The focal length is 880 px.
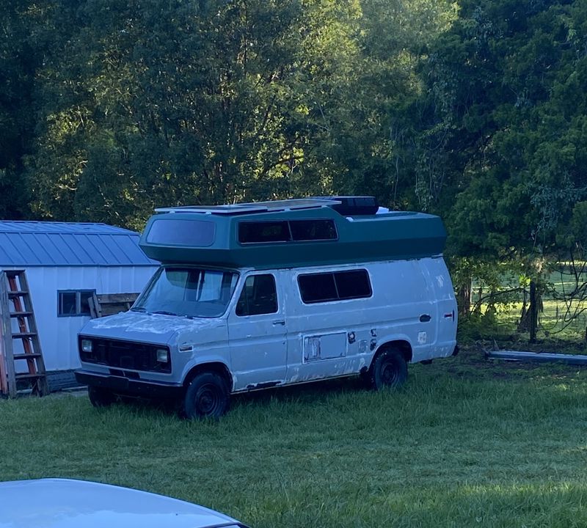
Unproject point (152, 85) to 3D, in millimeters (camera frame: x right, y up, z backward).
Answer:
(-3798, 4830, -23875)

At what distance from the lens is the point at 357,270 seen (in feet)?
42.3

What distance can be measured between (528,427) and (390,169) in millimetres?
9239

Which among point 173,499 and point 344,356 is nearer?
point 173,499

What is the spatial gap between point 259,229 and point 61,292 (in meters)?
6.19

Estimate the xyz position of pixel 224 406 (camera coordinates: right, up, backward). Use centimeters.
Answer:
(-88, -181, -1117)

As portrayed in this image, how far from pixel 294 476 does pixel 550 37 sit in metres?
10.9

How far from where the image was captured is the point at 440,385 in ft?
42.2

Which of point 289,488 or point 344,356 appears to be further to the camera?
point 344,356

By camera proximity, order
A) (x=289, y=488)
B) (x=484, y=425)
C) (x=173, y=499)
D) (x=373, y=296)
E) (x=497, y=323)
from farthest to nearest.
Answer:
(x=497, y=323)
(x=373, y=296)
(x=484, y=425)
(x=289, y=488)
(x=173, y=499)

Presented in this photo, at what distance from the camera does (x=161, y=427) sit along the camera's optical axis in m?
10.3

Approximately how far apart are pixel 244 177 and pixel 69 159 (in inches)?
245

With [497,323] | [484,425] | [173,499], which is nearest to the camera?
[173,499]

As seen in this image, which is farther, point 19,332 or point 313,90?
point 313,90

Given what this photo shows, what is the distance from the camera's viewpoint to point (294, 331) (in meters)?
11.9

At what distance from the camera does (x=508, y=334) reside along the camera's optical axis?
20.6m

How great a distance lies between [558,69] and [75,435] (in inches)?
421

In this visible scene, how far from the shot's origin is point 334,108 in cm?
2273

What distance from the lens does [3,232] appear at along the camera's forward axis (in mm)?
16219

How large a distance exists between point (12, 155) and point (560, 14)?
19747 millimetres

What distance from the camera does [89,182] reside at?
2522 cm

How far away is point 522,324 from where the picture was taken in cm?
2133

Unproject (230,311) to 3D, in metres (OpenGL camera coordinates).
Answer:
(-0.80, -0.60, -11.27)
